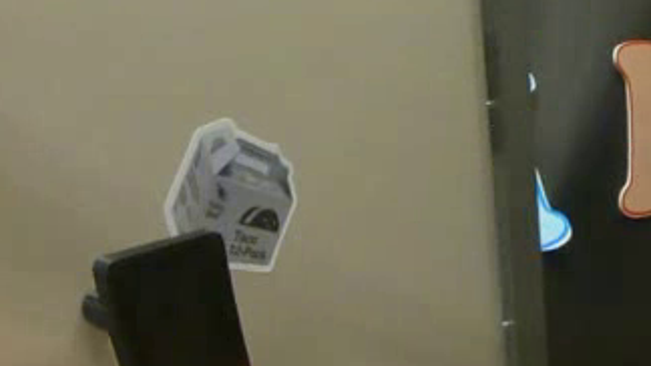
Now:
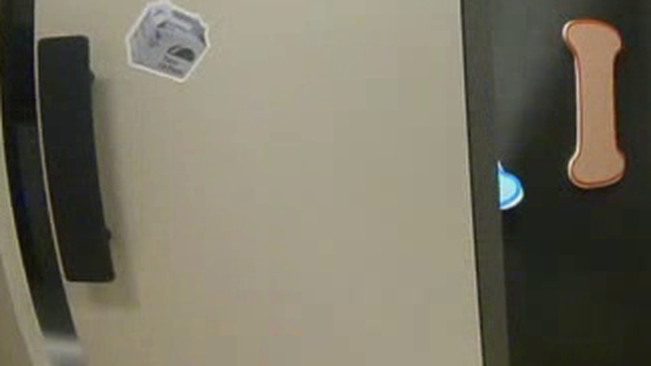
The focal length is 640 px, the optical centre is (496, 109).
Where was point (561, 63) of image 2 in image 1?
[611, 86]
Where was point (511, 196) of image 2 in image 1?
[557, 232]
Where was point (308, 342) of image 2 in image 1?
out of view
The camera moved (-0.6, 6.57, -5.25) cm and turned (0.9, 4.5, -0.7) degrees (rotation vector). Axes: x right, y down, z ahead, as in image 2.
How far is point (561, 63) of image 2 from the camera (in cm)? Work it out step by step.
In image 1: (611, 86)
Lens distortion: too large to triangulate
Estimated depth ≈ 108.9 cm
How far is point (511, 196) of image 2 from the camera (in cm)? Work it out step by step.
In image 1: (557, 232)
Lens distortion: too large to triangulate
Estimated depth ≈ 88.1 cm
